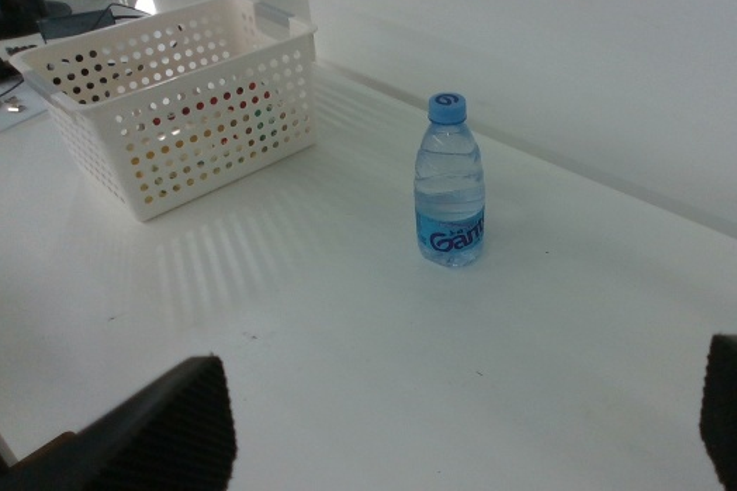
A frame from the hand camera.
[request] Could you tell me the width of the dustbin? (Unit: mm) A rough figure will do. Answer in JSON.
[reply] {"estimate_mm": 281}
